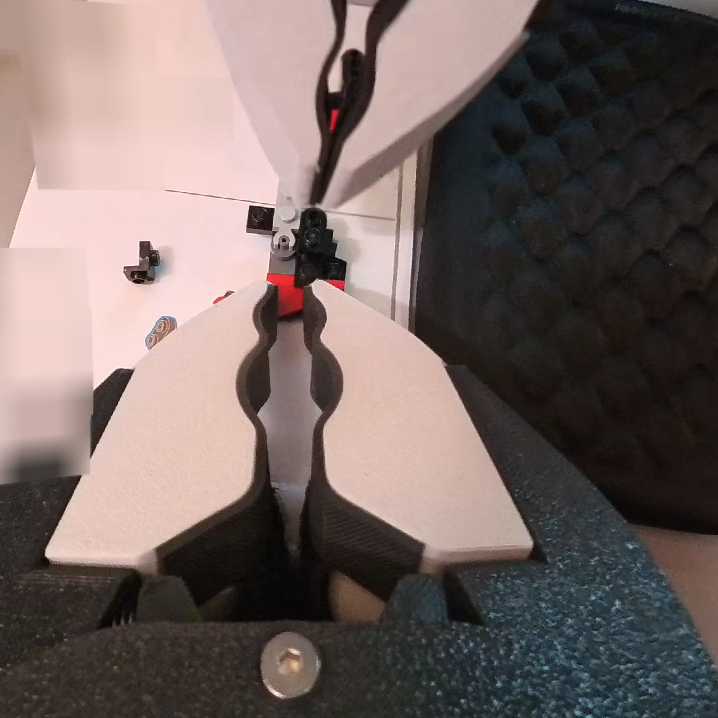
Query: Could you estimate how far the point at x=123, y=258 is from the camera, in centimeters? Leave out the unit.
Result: 14.4
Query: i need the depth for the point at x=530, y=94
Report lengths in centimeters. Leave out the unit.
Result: 16.5
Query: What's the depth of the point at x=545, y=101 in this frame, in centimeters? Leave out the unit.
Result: 16.5
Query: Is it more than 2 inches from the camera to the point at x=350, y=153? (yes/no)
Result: Yes.
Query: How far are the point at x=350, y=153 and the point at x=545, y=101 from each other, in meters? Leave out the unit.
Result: 0.097
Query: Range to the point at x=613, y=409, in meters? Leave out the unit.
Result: 0.146
